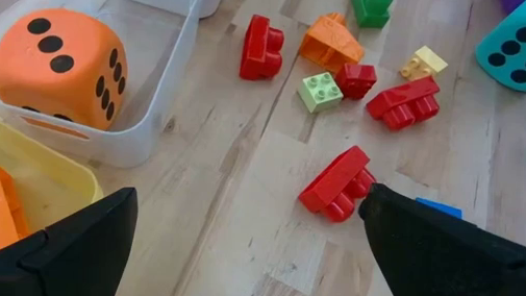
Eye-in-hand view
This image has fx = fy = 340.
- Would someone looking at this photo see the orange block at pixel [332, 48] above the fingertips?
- yes
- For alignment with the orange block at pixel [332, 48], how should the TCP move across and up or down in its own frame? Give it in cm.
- right 10.8 cm and up 2.6 cm
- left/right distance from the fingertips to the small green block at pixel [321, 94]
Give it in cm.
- right 9.1 cm
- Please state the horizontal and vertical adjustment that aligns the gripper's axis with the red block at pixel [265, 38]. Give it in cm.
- right 3.7 cm and up 3.6 cm
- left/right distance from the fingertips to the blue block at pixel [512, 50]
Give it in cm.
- right 30.8 cm
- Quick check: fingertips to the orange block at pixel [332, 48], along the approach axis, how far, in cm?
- 26.7 cm
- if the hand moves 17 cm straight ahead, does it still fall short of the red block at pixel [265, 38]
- yes
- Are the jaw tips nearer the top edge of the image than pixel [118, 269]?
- yes
